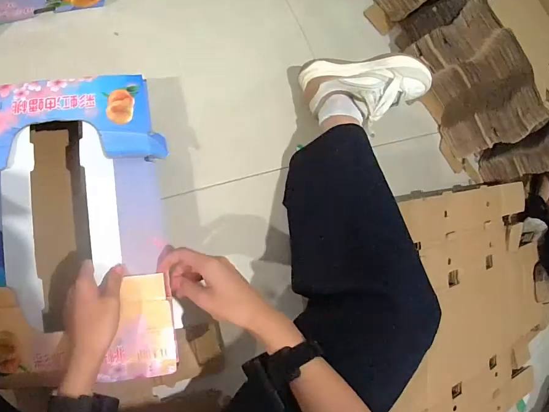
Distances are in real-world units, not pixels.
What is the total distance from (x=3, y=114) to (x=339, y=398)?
0.521 metres

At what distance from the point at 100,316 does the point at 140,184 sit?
0.579 feet

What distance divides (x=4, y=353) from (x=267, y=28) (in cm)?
73.6

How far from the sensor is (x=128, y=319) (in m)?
0.408

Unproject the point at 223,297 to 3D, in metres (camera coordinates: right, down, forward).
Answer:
(-0.053, 0.098, 0.395)

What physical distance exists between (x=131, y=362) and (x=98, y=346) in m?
0.075

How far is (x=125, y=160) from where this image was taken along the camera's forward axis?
446 millimetres

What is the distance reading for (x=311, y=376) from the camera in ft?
1.173

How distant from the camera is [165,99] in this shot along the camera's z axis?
590mm

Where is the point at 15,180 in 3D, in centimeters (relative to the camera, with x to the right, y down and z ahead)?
(-31.1, -3.4, 37.9)

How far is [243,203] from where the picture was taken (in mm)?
616

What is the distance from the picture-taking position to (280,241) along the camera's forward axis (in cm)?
62.5

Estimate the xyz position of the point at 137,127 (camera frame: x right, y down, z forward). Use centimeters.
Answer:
(-17.4, -10.3, 45.7)

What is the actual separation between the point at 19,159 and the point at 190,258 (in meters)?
0.250

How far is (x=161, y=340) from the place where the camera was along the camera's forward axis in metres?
0.424

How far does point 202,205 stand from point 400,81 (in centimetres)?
41.7

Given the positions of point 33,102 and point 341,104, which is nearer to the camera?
point 33,102

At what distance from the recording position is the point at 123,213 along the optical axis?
439mm

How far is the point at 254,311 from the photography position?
0.390 meters
